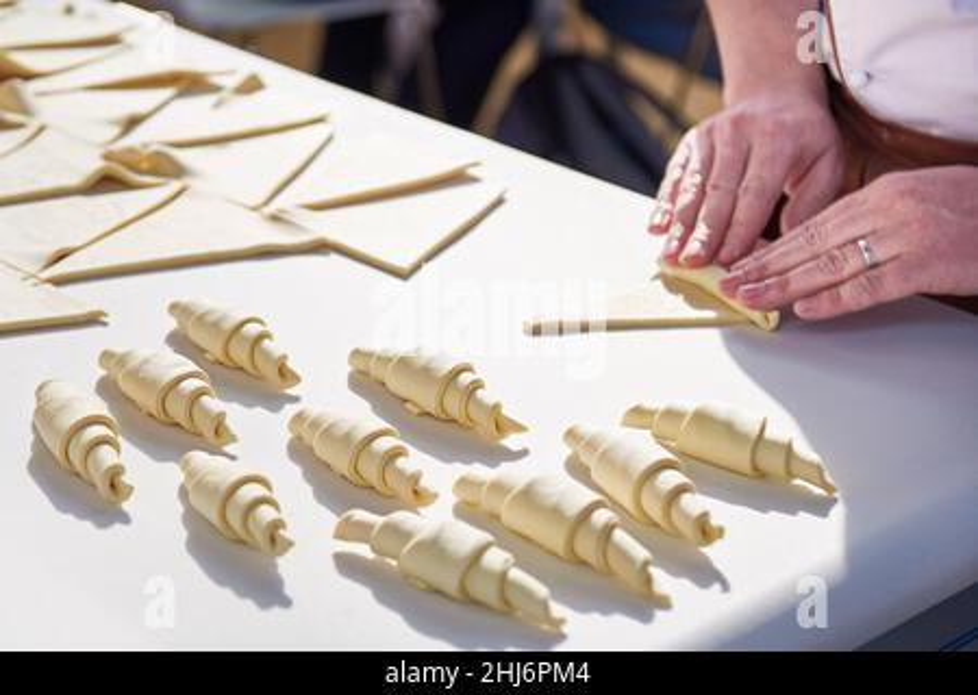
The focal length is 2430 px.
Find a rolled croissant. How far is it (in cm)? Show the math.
Location: (453, 561)
Endpoints: (344, 515), (561, 617)
Span in pixels = √((561 − 344)² + (617 − 515)²) = 240 px
Actual span ≈ 11.1 cm
Distance from the camera = focal length × actual span ÷ span in pixels = 2430 × 11.1 ÷ 240 = 112.4 cm
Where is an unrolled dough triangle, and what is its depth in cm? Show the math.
Location: (183, 239)
Endpoints: (42, 274), (318, 237)
Span in pixels = √((318 − 42)² + (274 − 237)²) = 278 px
Actual span ≈ 16.7 cm
Distance from the camera = focal length × actual span ÷ span in pixels = 2430 × 16.7 ÷ 278 = 146.0 cm
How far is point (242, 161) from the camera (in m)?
1.567
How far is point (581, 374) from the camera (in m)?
1.309
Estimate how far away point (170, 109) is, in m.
1.655
